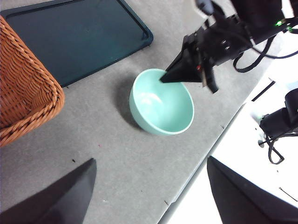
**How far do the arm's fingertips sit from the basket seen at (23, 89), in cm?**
25.8

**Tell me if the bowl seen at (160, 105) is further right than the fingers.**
Yes.

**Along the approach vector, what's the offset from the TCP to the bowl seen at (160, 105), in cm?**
28.9

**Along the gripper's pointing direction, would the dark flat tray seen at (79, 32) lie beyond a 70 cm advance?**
No.

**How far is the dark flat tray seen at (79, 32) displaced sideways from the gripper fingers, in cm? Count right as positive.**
-13.9

